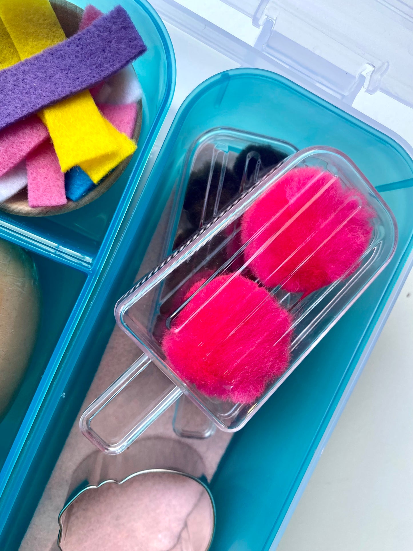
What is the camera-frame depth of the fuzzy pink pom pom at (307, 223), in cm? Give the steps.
Edge pixels: (241, 230), (372, 230)
Real span across the view ≈ 3.8 cm
Span in pixels = 372 − 241 = 131 px
Focal length ≈ 440 px
Distance from the camera = focal length × real span / span in pixels = 440 × 3.8 / 131 = 12.8 cm
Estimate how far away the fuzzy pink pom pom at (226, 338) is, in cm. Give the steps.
Edge pixels: (185, 295), (286, 367)
Real span across the view ≈ 3.4 cm
Span in pixels = √((286 − 185)² + (367 − 295)²) = 124 px
Distance from the camera = focal length × real span / span in pixels = 440 × 3.4 / 124 = 12.1 cm
